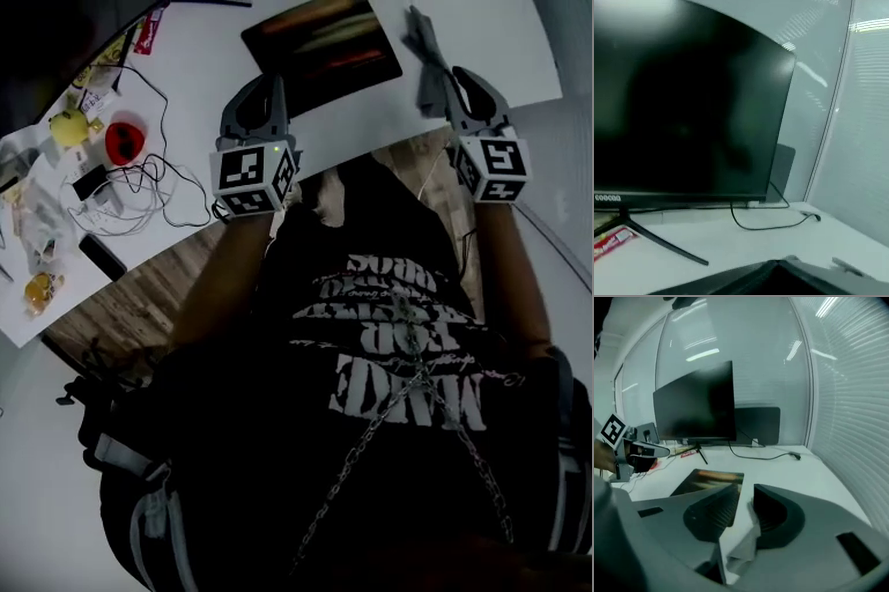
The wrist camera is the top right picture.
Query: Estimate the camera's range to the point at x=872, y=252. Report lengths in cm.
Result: I'd estimate 28.4 cm.
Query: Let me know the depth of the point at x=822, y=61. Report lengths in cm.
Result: 63.5 cm.
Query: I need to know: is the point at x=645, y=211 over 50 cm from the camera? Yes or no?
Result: No
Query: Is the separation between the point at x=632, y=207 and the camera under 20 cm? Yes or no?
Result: No
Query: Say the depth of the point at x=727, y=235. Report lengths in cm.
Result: The camera is 33.0 cm from the point at x=727, y=235.
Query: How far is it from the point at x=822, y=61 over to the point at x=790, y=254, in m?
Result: About 0.801 m, straight-line.
